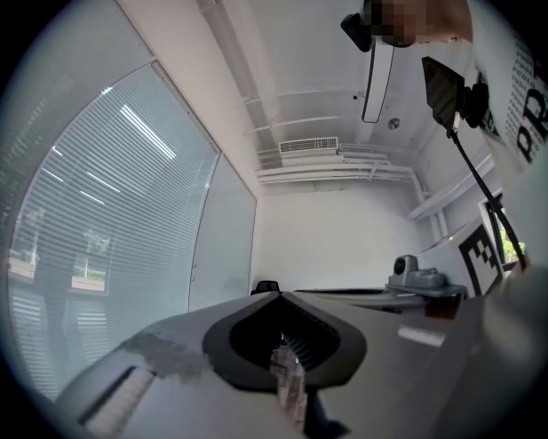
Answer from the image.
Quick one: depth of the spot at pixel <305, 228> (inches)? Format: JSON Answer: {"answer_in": 98.5}
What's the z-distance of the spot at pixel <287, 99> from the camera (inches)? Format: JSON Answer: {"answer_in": 70.0}
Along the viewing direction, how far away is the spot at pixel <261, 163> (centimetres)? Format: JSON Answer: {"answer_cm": 278.4}
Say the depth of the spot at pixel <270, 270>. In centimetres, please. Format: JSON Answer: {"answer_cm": 232.5}
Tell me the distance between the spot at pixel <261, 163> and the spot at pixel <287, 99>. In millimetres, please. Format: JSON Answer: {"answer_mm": 1365}
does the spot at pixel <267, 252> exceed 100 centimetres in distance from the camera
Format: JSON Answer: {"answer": true}
